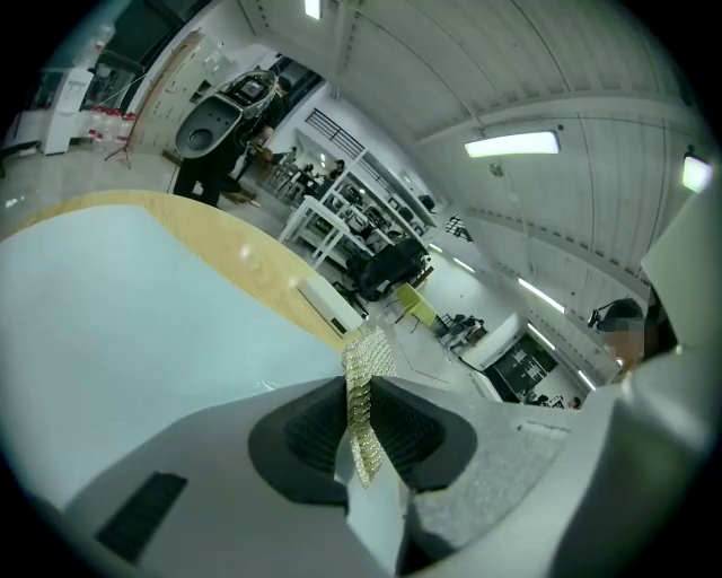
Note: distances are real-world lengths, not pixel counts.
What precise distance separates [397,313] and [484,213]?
2.950 meters

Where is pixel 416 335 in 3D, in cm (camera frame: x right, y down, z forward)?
(128.0, 100.0, 367.0)

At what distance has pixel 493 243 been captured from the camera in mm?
3726

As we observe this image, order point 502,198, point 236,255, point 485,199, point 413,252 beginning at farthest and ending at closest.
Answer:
point 485,199 > point 502,198 > point 413,252 > point 236,255

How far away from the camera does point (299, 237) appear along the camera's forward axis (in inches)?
113.93

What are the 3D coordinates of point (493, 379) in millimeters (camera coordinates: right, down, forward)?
(775, 514, 777)

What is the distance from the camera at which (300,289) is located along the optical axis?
325mm

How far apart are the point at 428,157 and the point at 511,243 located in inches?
101.76

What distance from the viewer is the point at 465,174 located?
252.4 centimetres

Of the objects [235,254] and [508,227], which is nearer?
[235,254]

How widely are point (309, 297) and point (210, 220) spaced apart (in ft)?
0.856

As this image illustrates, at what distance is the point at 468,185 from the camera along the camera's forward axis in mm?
2739

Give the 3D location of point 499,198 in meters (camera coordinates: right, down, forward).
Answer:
(2.463, -1.654, 2.306)

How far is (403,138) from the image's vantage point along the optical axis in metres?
2.574

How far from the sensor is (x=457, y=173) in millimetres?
2687

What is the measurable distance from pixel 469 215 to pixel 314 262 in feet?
11.585

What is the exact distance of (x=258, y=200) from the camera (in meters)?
2.747

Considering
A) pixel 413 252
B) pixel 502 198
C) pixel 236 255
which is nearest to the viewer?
pixel 236 255

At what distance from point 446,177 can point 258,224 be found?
12.186 ft

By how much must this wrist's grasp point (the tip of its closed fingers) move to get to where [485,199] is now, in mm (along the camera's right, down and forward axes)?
(2443, -1854, 2544)

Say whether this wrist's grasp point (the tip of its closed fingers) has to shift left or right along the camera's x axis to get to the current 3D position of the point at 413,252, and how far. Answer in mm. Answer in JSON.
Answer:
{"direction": "right", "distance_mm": 550}

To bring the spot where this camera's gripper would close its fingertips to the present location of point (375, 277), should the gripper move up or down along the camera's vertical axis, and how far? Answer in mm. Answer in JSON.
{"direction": "up", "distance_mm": 210}

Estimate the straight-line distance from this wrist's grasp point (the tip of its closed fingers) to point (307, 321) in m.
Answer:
0.199

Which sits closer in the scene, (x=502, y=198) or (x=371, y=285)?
(x=371, y=285)

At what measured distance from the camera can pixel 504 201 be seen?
7.350ft

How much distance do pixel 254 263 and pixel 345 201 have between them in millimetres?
2550
